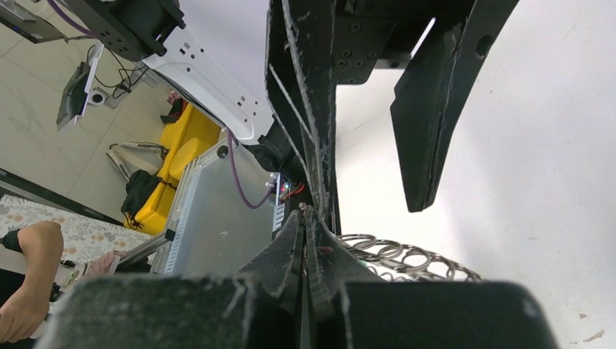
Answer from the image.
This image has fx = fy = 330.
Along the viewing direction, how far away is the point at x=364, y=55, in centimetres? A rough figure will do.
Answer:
18
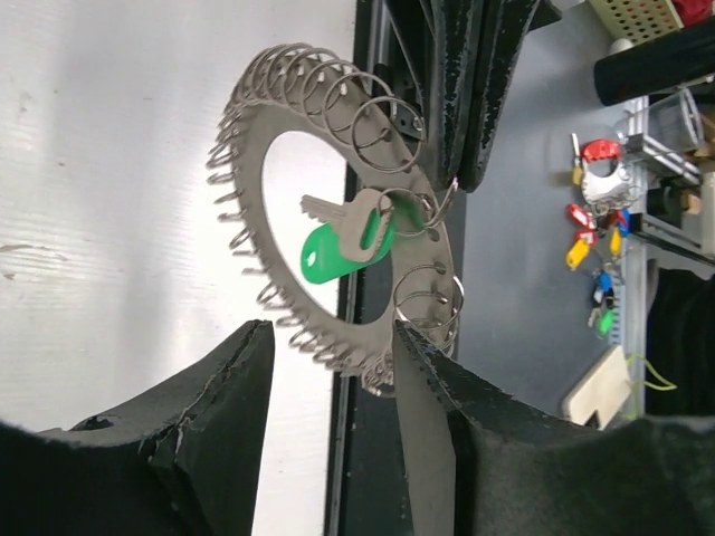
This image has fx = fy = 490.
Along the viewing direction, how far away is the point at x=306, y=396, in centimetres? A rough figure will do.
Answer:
38
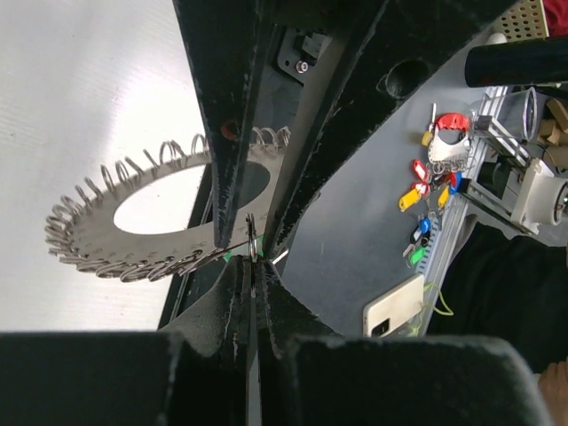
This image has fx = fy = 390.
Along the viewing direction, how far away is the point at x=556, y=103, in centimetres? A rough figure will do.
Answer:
326
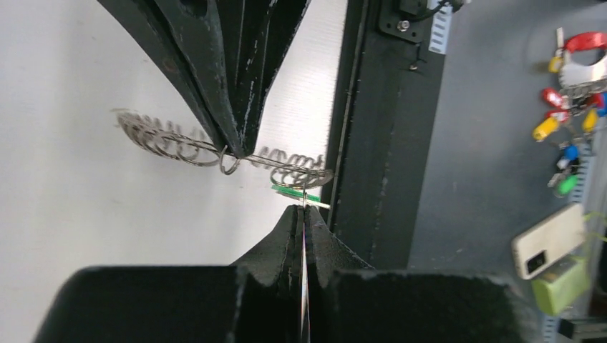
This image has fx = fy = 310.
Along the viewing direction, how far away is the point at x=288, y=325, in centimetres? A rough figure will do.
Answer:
6
